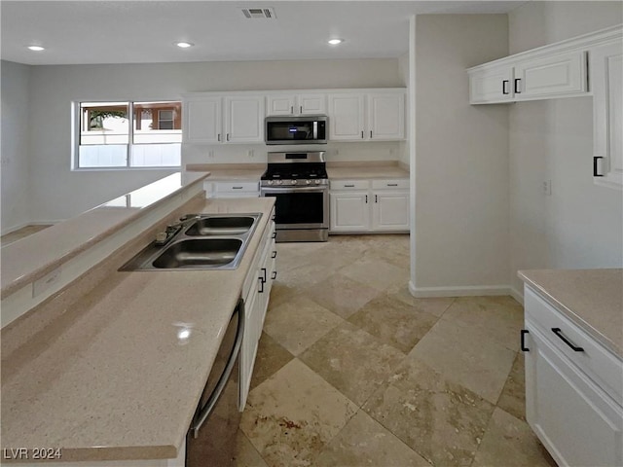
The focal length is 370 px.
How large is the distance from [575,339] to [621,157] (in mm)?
774

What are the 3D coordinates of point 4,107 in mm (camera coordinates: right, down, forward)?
(-4683, -1922, 5574)

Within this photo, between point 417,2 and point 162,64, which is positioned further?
point 162,64

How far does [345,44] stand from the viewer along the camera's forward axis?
4617 millimetres

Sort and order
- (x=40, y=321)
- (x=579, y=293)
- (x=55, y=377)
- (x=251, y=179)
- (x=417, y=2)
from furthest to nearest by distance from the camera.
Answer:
(x=251, y=179) > (x=417, y=2) > (x=579, y=293) > (x=40, y=321) > (x=55, y=377)

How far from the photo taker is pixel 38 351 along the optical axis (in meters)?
0.95

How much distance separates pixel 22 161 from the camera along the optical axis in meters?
5.99

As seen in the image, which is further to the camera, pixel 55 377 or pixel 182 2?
pixel 182 2

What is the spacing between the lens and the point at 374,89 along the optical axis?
543 centimetres

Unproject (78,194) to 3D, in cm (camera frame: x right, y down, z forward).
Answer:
(-396, -67, 621)

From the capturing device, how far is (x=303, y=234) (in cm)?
522

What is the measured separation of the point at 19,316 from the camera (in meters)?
1.00

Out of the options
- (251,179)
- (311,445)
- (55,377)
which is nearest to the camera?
(55,377)

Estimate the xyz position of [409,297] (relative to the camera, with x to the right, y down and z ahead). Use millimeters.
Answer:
(883, 576, 3301)

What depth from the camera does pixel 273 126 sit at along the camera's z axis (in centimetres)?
539

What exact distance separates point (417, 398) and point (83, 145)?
671 centimetres

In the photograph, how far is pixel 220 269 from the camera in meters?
1.54

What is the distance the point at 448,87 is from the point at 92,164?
5906mm

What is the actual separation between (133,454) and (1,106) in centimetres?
693

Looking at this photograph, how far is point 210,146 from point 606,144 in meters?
5.38

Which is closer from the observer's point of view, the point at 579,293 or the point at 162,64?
the point at 579,293

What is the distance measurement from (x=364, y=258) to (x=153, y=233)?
2898 mm

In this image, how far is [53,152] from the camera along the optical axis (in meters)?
6.12
